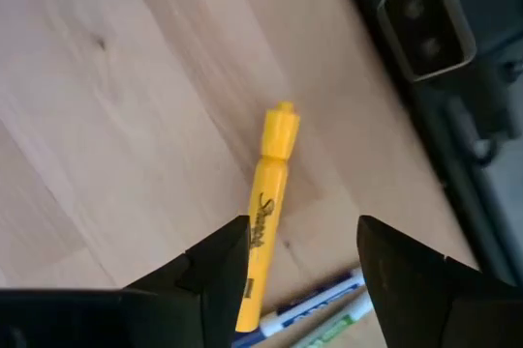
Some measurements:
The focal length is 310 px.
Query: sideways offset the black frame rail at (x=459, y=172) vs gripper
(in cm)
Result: Right by 9.7cm
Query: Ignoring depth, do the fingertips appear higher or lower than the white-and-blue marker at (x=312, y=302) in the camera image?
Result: Higher
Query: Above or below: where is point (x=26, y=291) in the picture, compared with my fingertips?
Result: Below
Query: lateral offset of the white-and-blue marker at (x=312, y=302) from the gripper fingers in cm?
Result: Right by 1.0cm
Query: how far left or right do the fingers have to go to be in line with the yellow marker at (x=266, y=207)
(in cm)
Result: Left by 1.5cm
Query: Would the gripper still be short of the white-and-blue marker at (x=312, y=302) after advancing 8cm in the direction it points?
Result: No
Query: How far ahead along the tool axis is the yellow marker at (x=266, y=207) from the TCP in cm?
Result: 5.1cm
